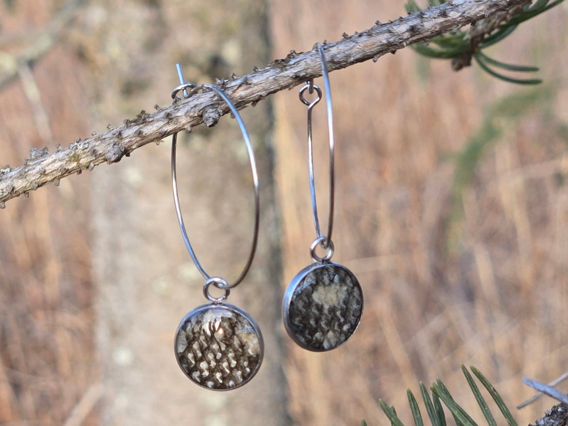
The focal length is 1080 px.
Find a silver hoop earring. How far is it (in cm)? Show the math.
Pixel: (216, 322)
Edge pixels: (208, 87), (222, 388)
Size in the image = √((222 - 208)² + (388 - 87)²) = 301 px
Physical size ≈ 5.2 cm
Depth = focal length × physical size / size in the image = 1080 × 5.2 / 301 = 18.7 cm
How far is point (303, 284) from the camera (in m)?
0.185
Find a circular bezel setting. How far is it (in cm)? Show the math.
Pixel: (322, 306)
Edge pixels: (307, 349), (338, 264)
Size in the image = √((338 - 307)² + (349 - 264)²) = 90 px
Physical size ≈ 1.6 cm
Depth = focal length × physical size / size in the image = 1080 × 1.6 / 90 = 19.2 cm
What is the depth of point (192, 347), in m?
0.185
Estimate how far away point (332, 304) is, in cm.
18.6
